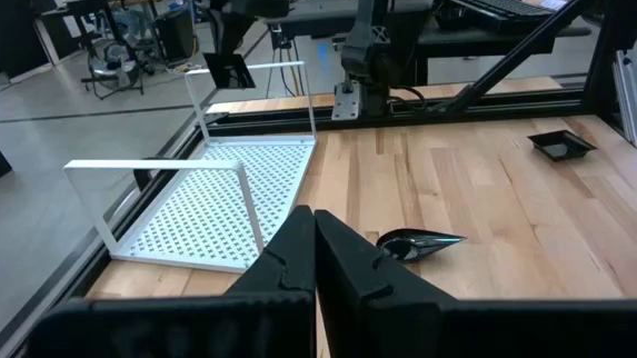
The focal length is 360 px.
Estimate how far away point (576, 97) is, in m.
0.623
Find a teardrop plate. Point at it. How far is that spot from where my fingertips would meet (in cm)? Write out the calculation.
Where the fingertips would meet: at (317, 224), depth ≈ 11.0 cm
Teardrop plate: at (421, 244), depth ≈ 40.4 cm
Ahead = object depth - fingertip depth = 40.4 - 11.0 = 29.4 cm
Right of the fingertips ≈ 14.5 cm
Down from the fingertips ≈ 7.4 cm
Distance = √(ahead² + right² + down²) = √(29.4² + 14.5² + 7.4²) = 33.6 cm
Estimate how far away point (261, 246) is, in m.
0.410
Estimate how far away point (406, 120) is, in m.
0.669
